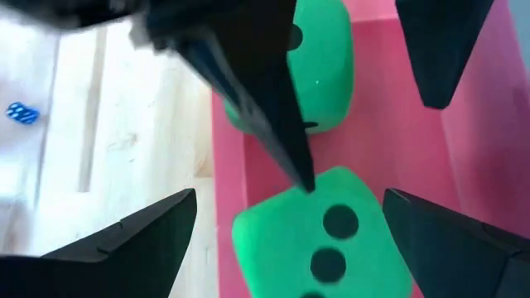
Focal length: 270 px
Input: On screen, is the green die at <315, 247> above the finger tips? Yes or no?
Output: No
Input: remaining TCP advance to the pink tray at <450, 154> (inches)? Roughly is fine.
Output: 4 in
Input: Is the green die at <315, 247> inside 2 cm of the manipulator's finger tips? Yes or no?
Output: No
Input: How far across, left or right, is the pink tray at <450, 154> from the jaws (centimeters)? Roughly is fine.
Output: Right by 13 cm
